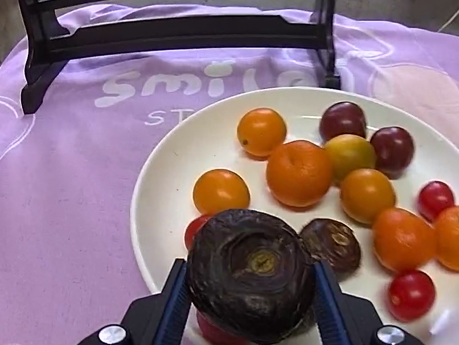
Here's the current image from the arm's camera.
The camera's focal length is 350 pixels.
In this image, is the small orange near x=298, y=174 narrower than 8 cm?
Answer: yes
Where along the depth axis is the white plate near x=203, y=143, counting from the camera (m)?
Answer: The depth is 0.274 m.
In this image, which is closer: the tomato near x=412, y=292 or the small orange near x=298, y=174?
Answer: Looks like the tomato.
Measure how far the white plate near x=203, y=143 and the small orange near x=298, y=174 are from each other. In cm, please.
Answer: They're about 8.7 cm apart.
